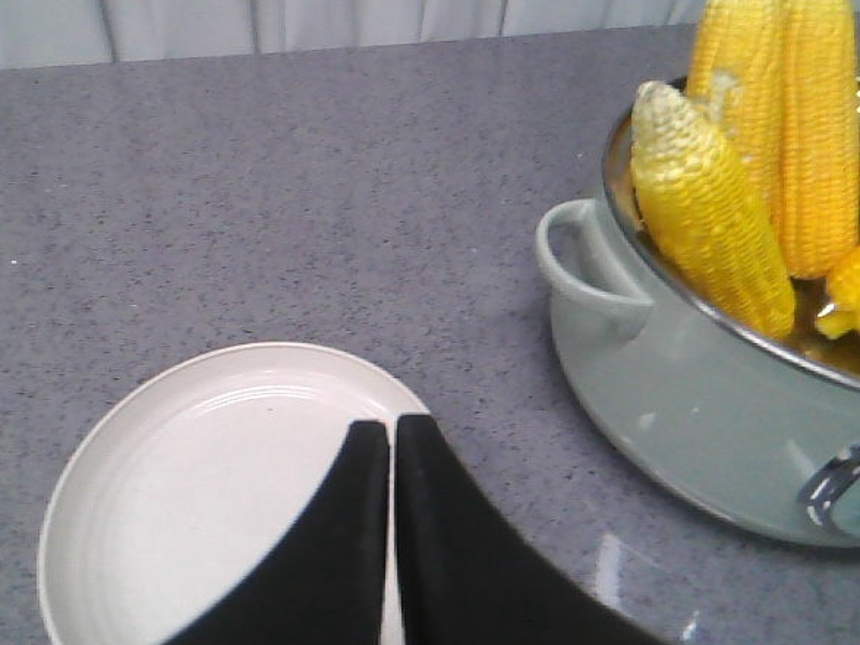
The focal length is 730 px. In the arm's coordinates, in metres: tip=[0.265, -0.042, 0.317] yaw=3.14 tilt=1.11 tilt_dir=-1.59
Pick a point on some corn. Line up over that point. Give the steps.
Corn: pixel (706, 219)
Spot straight below the gripper: (378, 592)
Gap right in the picture ≈ 0.135 m
Gap up in the picture ≈ 0.159 m
Picture right, in the arm's axes = (cos(yaw), sin(yaw)) = (cos(3.14), sin(3.14)) = (-1.000, 0.002)
Picture up, in the arm's axes = (-sin(yaw), cos(yaw)) = (-0.002, -1.000)
Move = gap right · picture right + gap up · picture up = 0.135 · (-1.000, 0.002) + 0.159 · (-0.002, -1.000) = (-0.135, -0.159) m
Target = tip + move = (0.265, -0.042) + (-0.135, -0.159) = (0.130, -0.201) m
Length of the move = √((-0.135)² + (-0.159)²) = 0.209 m
Lined up to begin with (within 0.02 m)? 0.209 ≥ 0.02, so no
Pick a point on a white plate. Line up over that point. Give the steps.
White plate: pixel (179, 490)
Spot straight below the gripper: (378, 592)
Gap right in the picture ≈ -0.092 m
Gap up in the picture ≈ 0.110 m
Picture right, in the arm's axes = (cos(yaw), sin(yaw)) = (cos(3.14), sin(3.14)) = (-1.000, 0.002)
Picture up, in the arm's axes = (-sin(yaw), cos(yaw)) = (-0.002, -1.000)
Move = gap right · picture right + gap up · picture up = -0.092 · (-1.000, 0.002) + 0.110 · (-0.002, -1.000) = (0.092, -0.110) m
Target = tip + move = (0.265, -0.042) + (0.092, -0.110) = (0.357, -0.152) m
Length of the move = √(0.092² + (-0.110)²) = 0.143 m
Lined up to begin with (within 0.02 m)? 0.143 ≥ 0.02, so no
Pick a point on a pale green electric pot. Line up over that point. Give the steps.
Pale green electric pot: pixel (759, 431)
Spot straight below the gripper: (378, 592)
Gap right in the picture ≈ 0.163 m
Gap up in the picture ≈ 0.099 m
Picture right, in the arm's axes = (cos(yaw), sin(yaw)) = (cos(3.14), sin(3.14)) = (-1.000, 0.002)
Picture up, in the arm's axes = (-sin(yaw), cos(yaw)) = (-0.002, -1.000)
Move = gap right · picture right + gap up · picture up = 0.163 · (-1.000, 0.002) + 0.099 · (-0.002, -1.000) = (-0.163, -0.099) m
Target = tip + move = (0.265, -0.042) + (-0.163, -0.099) = (0.102, -0.141) m
Length of the move = √((-0.163)² + (-0.099)²) = 0.191 m
Lined up to begin with (within 0.02 m)? 0.191 ≥ 0.02, so no
